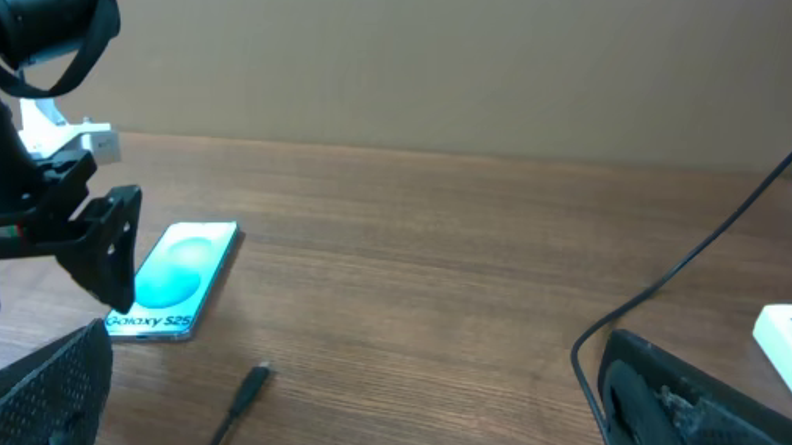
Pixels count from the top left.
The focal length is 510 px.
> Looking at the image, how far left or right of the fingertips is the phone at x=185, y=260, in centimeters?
15 to the left
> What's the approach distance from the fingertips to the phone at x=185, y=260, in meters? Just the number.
0.28
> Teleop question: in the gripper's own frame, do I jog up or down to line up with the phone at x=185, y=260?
down
